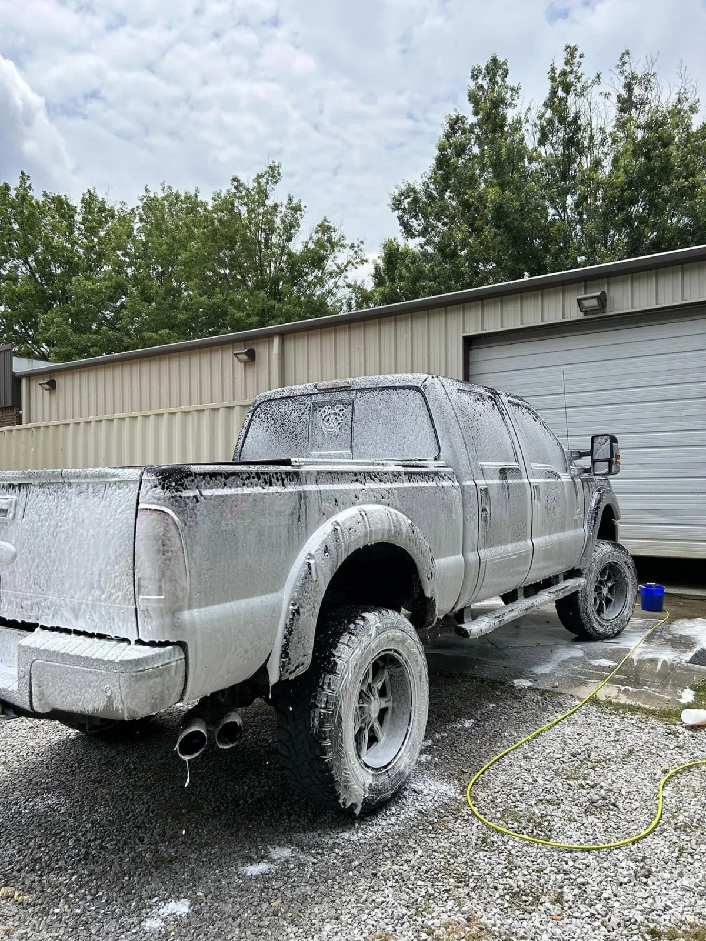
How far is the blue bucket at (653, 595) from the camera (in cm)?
701.2
